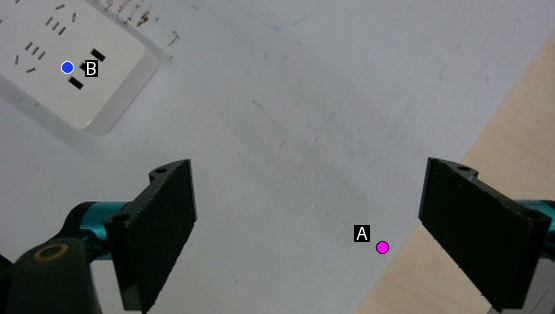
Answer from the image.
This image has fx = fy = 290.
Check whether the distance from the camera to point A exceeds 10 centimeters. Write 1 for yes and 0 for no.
1

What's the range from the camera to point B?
22.3 centimeters.

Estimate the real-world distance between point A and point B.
30.5 centimeters.

